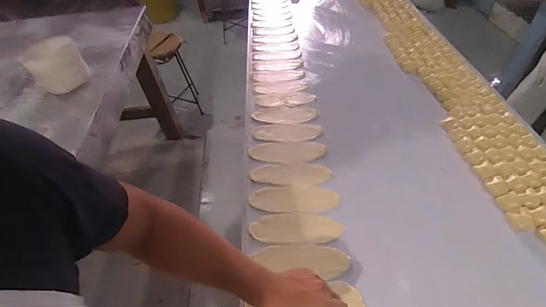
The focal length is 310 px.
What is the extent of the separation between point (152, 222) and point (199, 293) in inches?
42.26

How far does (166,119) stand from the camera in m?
1.98

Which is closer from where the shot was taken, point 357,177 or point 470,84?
point 357,177

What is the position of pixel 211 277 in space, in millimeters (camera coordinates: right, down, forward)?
(-88, 178, 439)

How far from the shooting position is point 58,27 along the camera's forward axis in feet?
5.00

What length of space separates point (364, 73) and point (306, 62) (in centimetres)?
22.6

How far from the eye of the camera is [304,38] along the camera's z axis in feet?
4.30

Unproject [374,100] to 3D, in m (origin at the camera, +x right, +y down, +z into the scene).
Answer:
(0.325, -0.169, 0.983)

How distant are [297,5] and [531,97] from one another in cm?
118.5

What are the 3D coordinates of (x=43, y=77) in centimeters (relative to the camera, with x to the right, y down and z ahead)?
(-82.7, -27.5, 110.7)

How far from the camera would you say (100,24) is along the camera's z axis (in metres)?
1.54

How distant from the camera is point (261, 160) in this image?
31.87 inches

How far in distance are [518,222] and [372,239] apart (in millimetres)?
299

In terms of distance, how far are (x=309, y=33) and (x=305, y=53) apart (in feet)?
0.54

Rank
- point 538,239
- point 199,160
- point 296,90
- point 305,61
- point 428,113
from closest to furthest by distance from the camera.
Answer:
point 538,239 < point 428,113 < point 296,90 < point 305,61 < point 199,160

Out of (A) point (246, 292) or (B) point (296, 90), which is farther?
(B) point (296, 90)

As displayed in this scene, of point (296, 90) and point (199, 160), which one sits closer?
point (296, 90)

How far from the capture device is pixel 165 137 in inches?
81.91

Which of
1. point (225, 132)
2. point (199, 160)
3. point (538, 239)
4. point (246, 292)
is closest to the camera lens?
point (246, 292)

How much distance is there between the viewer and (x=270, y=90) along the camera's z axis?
1.03m

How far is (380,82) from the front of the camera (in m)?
1.03

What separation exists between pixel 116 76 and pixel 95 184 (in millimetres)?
1020

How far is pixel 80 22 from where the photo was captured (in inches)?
61.77
